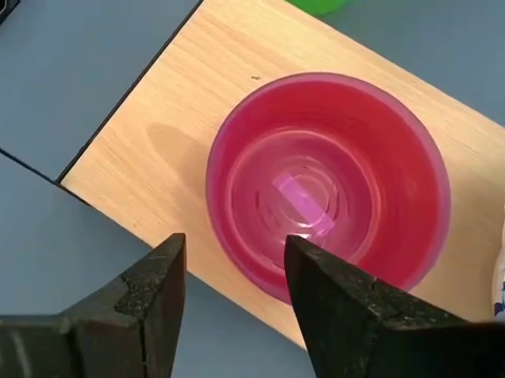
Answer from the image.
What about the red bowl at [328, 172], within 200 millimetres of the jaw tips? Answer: yes
